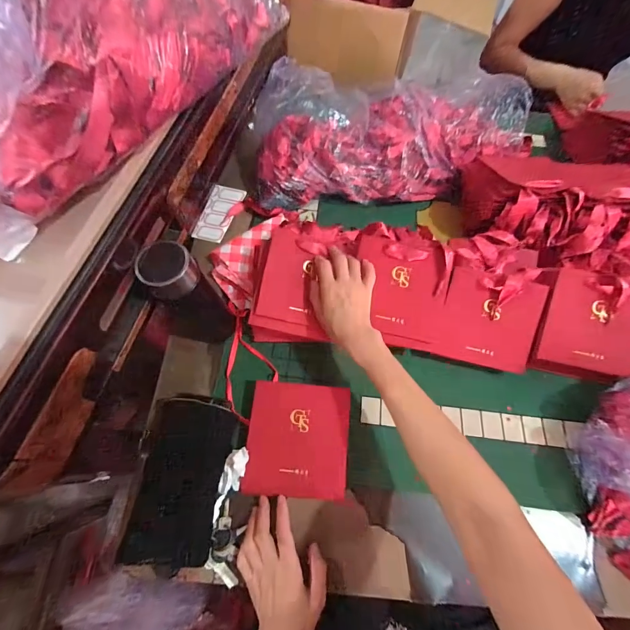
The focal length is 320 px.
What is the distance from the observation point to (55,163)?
24.8 cm

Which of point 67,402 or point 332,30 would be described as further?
point 332,30

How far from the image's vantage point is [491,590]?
0.271 meters

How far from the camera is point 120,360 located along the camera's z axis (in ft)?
1.215

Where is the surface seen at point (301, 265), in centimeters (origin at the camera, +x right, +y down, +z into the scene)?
(-2.1, -7.7, 49.8)

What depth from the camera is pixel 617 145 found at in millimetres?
642

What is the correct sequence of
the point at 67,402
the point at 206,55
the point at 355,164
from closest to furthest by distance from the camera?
the point at 67,402 < the point at 206,55 < the point at 355,164

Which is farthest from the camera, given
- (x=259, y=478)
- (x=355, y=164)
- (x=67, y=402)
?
(x=355, y=164)

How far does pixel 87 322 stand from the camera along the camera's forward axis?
1.005ft

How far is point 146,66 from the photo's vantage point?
0.893ft

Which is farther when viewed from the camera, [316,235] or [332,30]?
[332,30]

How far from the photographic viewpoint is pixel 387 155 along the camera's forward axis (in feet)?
2.055

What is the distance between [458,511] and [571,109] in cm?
96.5

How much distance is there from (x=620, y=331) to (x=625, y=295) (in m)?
0.050

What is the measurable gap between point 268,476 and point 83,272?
1.102 ft

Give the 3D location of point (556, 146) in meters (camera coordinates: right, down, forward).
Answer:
(0.572, -0.401, 0.758)

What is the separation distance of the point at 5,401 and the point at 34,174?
0.576 ft

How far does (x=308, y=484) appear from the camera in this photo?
442 millimetres

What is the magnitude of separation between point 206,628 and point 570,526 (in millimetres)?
771

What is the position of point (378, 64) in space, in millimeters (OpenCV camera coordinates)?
(145, -575, 733)

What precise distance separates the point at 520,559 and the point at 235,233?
60.1 cm

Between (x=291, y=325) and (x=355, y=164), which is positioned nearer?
(x=291, y=325)

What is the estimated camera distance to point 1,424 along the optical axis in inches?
9.70
